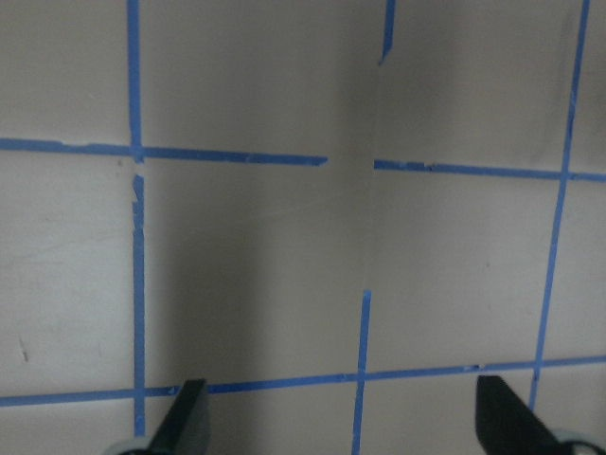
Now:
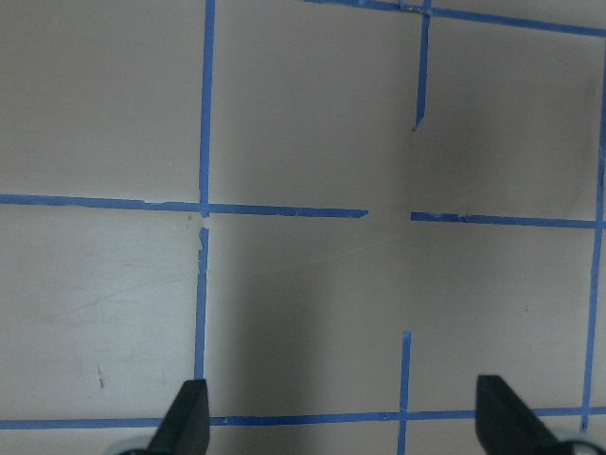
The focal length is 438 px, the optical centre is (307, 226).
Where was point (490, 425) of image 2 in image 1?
on the gripper
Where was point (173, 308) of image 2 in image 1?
[105, 269]
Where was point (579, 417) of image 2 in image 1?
[531, 371]
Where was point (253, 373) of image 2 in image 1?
[200, 338]
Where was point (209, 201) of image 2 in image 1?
[143, 144]
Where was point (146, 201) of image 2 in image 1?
[64, 142]
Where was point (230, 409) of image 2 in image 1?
[176, 379]
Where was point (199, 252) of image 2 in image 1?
[133, 205]
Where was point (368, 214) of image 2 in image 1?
[328, 162]
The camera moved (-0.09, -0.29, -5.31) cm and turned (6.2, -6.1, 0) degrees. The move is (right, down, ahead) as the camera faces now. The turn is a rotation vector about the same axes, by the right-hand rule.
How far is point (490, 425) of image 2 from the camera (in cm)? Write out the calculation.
Same point in image 1: it moves with the camera, so can't triangulate
Depth by eye ≈ 13.5 cm
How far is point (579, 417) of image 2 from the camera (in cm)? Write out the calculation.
Same point in image 1: (531, 371)
Lens distortion: small
Corrected for the turn = (531, 371) rotated by (-6.2, 6.1, 0) degrees = (606, 438)
Disparity in x = 606 - 579 = 27 px
Pixels from centre = 606 - 307 = 299 px
Depth = (focal length · move right - pixels from centre · move ahead) / disparity = (438 · (-0.09) - 299 · (-5.31)) / 27 = (-39.42 - (-1587.69)) / 27 = 1548.27 / 27 = 57.3 cm
